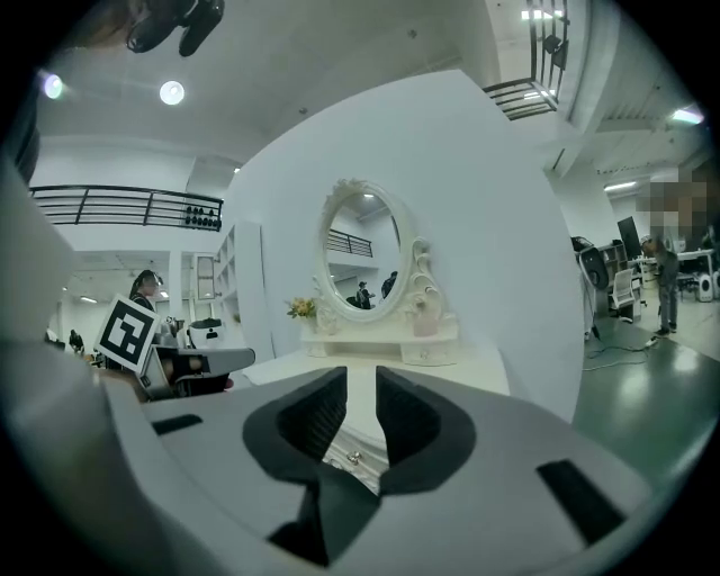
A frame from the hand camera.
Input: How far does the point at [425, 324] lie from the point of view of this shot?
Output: Roughly 49.3cm.
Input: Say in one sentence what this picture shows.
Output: A fisheye view from a gripper shows its dark jaws in front of a cream-coloured dressing table with an ornate oval mirror, in a large white indoor space.
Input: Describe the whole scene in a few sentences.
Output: A gripper with black jaws points towards a pale dressing table that has a decorative oval mirror and a small bunch of flowers, set against a white partition wall. To the left are white shelves, a person in dark headwear and a board with a black-and-white square marker, with a railed balcony above. To the right, a person stands on a shiny green floor near office chairs and other equipment.
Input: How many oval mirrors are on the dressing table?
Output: There is one oval mirror on the dressing table.
